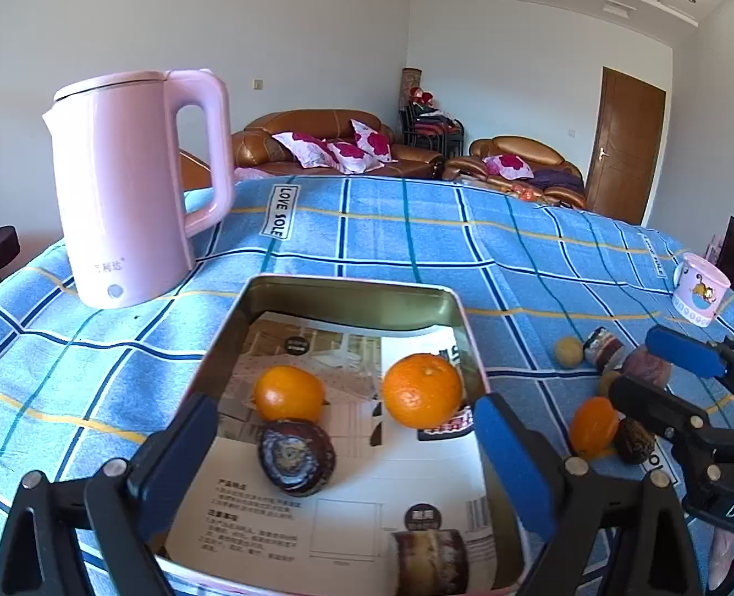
Give the depth of pixel column 320, row 358 relative to the camera.
a. 15.9cm
b. 23.2cm
-> b
Determine whether pixel column 372, row 559 or pixel column 407, row 494 is closer to the camera.
a. pixel column 372, row 559
b. pixel column 407, row 494
-> a
Which is closest to the camera between pixel column 408, row 90 and pixel column 288, row 353?
a. pixel column 288, row 353
b. pixel column 408, row 90
-> a
Range to pixel column 205, row 525?
a. 11.9cm
b. 7.2cm
-> a
Range to pixel column 325, row 48?
a. 27.2cm
b. 259.8cm
c. 122.5cm
d. 57.7cm
-> b
